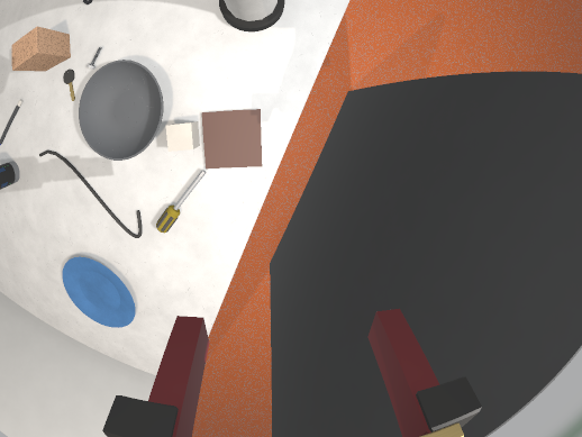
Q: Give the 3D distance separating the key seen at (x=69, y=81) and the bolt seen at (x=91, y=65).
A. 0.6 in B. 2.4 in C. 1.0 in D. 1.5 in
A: B.
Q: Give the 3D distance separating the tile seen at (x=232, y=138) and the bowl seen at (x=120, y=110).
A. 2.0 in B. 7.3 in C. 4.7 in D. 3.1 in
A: B.
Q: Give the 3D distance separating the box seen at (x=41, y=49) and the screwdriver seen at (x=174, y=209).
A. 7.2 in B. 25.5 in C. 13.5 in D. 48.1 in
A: C.
